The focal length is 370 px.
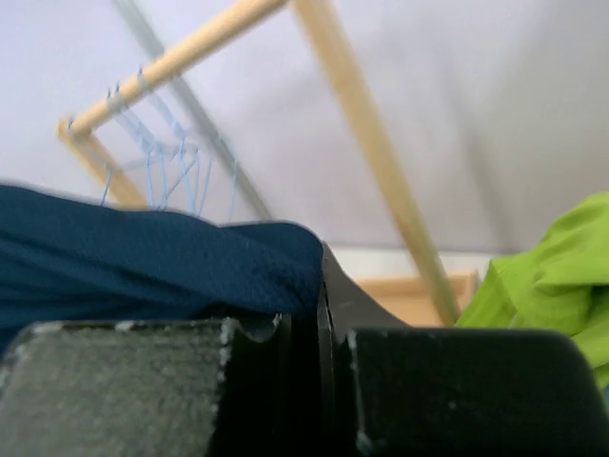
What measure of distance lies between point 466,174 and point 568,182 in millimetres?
144

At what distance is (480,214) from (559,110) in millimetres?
212

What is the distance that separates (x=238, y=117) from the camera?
32.48 inches

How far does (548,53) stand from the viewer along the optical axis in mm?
462

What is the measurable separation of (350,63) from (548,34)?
0.259 meters

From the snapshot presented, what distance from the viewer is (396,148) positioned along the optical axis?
661 mm

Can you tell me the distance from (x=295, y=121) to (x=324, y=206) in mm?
207

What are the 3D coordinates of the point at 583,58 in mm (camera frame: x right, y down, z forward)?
(331, -210, 447)

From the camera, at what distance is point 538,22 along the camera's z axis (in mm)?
449

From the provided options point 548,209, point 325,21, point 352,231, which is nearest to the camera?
point 325,21

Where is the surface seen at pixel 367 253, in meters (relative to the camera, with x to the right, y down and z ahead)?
(0.134, 0.052, 0.881)

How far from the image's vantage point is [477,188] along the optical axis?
2.057 feet

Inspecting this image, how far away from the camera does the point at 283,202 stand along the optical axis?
0.928 meters

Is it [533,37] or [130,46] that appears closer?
[533,37]

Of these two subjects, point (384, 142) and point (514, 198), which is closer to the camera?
point (384, 142)

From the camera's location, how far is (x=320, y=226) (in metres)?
0.910

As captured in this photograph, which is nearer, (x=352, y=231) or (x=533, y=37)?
(x=533, y=37)

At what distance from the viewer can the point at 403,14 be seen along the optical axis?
520 mm

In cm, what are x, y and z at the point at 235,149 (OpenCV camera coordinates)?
(-18.3, -19.8, 90.0)

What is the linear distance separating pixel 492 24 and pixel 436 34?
0.236ft

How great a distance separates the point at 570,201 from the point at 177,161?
81.7 centimetres

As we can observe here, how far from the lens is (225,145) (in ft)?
2.964

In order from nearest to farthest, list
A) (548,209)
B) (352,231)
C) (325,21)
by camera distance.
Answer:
(325,21) → (548,209) → (352,231)
